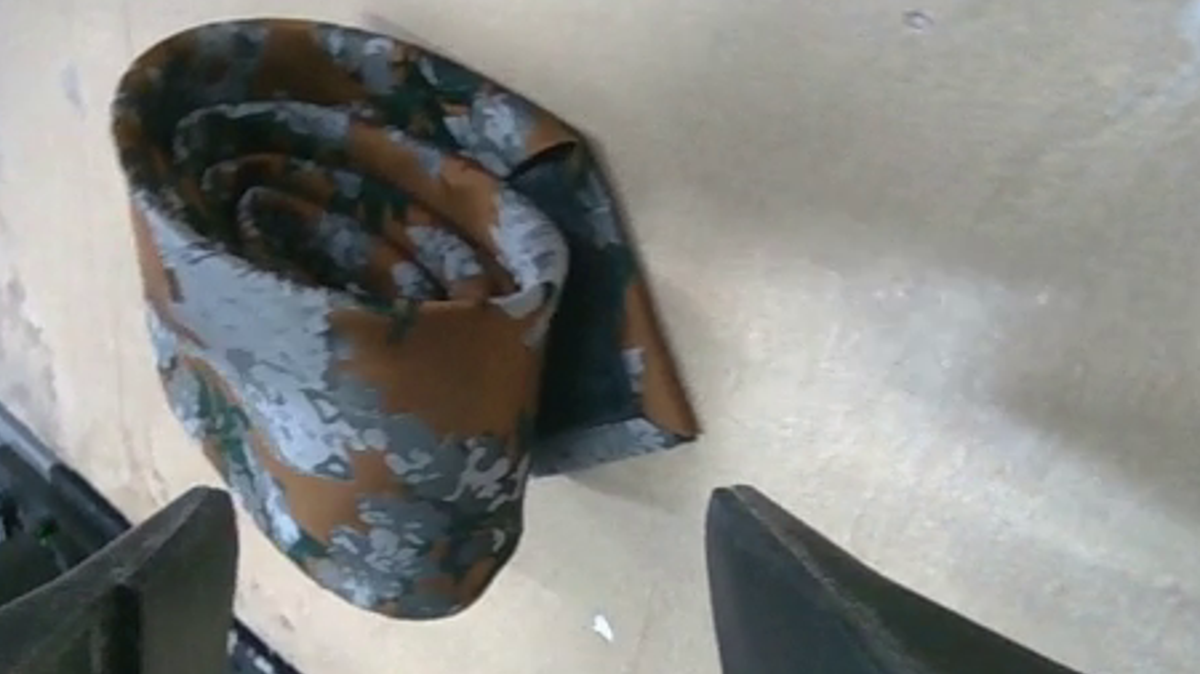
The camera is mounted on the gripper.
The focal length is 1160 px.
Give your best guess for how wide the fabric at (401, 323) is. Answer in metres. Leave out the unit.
0.090
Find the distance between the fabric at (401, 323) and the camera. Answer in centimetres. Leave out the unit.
17.1
